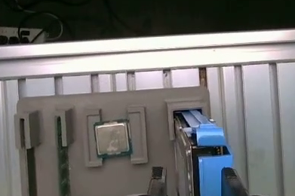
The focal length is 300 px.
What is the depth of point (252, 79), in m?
0.333
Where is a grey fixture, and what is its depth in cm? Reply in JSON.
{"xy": [158, 137], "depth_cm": 31.8}
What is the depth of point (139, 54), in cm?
33.0
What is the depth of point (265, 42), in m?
0.335
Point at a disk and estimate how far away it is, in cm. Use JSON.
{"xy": [210, 155], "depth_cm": 17.1}
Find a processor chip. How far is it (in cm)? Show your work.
Pixel: (112, 139)
Endpoints: (95, 141), (129, 137)
Span in pixels = √((129 - 95)² + (141 - 137)²) = 34 px
True span ≈ 3.5 cm
Depth = focal length × true span / span in pixels = 300 × 3.5 / 34 = 30.9 cm
